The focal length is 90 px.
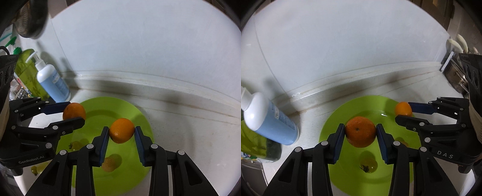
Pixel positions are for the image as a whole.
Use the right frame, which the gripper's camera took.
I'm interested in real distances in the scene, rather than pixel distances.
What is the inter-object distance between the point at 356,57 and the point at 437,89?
35.3 cm

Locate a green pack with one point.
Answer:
(251, 143)

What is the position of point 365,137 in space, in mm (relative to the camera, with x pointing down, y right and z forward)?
(40, 6, 101)

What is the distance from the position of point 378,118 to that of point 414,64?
236mm

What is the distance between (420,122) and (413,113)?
0.131 meters

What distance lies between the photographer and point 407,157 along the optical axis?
55 millimetres

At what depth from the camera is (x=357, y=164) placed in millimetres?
143

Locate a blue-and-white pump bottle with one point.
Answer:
(268, 119)

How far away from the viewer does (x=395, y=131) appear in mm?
183

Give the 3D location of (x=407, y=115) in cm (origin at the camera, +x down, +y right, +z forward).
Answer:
(2.2, 7.7, 13.7)

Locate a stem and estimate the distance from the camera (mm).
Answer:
(365,169), 122 mm

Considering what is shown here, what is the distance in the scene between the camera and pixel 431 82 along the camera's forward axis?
307 mm

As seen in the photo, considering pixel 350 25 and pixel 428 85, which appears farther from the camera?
pixel 428 85

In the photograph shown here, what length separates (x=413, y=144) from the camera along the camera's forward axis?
0.161 metres

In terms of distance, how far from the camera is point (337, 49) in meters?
0.141

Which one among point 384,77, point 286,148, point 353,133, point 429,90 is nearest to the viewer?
point 353,133

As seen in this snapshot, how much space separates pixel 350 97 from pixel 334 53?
4.61 inches

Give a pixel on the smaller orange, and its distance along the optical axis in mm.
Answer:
(403,108), 141 mm

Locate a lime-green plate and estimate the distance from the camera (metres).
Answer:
(346, 177), 0.120 metres

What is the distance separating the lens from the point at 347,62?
173 mm

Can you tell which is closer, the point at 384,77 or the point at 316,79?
the point at 316,79

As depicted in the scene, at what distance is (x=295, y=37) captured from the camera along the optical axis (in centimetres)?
8.7
